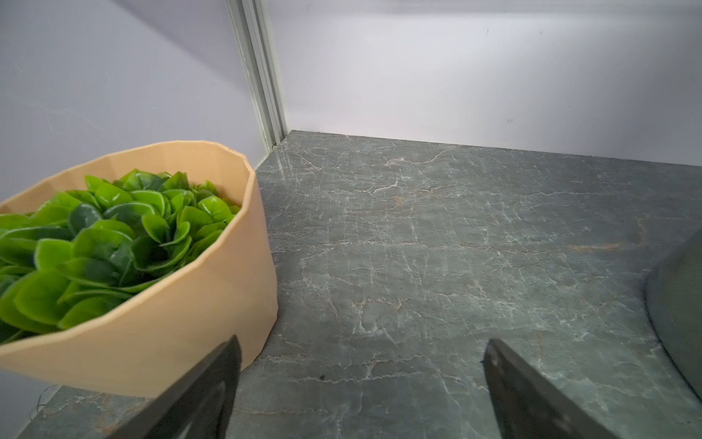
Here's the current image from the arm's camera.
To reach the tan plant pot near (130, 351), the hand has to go left.
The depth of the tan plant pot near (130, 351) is 10.0 centimetres.
